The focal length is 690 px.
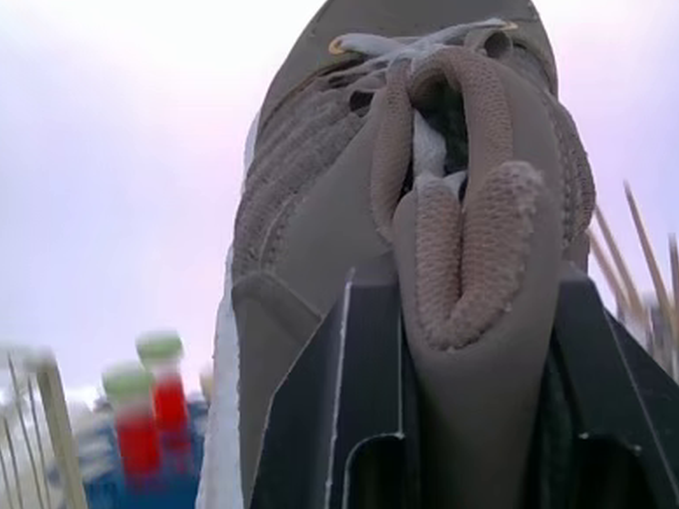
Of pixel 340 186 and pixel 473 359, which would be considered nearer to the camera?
pixel 473 359

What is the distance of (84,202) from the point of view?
2.807 ft

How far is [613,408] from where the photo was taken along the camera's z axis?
0.197 feet

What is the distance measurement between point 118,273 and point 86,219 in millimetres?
76

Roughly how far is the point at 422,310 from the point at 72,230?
0.873 meters

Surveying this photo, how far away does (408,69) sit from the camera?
0.343 feet

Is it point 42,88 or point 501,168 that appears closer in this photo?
point 501,168

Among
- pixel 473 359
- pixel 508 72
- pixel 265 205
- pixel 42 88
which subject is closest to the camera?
pixel 473 359

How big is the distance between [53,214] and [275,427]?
88.0cm

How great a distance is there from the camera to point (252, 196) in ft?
0.438

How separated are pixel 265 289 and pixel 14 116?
830 mm

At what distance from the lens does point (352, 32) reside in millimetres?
168

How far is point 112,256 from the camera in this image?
2.867 ft

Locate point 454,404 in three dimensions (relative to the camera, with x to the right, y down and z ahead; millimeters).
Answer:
(11, 15, 65)

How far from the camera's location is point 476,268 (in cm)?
6.7

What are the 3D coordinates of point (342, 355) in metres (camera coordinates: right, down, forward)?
(0.000, 0.010, 0.066)

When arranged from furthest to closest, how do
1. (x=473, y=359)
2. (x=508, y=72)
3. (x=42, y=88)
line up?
(x=42, y=88)
(x=508, y=72)
(x=473, y=359)

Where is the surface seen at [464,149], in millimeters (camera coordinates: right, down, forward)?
(17, -15, 93)

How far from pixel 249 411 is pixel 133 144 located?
757 millimetres

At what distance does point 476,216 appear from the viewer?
71mm

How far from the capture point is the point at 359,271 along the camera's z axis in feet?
0.268

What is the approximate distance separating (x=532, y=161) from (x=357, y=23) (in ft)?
0.343
